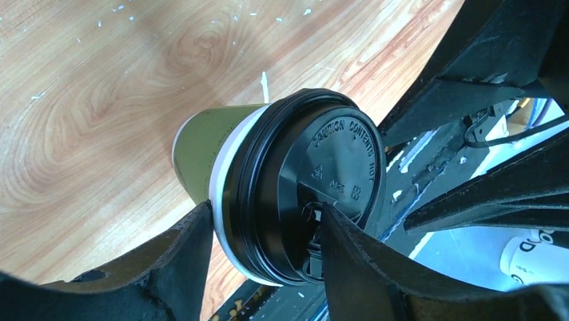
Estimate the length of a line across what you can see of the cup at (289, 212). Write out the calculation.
True size ≈ 7.3 cm
Opposite edges: (267, 105), (304, 284)
Size in the image = sqrt((304 - 267)^2 + (284 - 105)^2) = 183 px
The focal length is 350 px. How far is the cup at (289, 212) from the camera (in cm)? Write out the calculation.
Depth = focal length * true size / size in the image = 350 * 7.3 / 183 = 14.0 cm
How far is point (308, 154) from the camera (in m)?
0.133
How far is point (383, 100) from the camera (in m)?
0.325
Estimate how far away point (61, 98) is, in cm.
19.4
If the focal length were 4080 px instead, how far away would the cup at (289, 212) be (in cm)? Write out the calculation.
Depth = focal length * true size / size in the image = 4080 * 7.3 / 183 = 162.8 cm
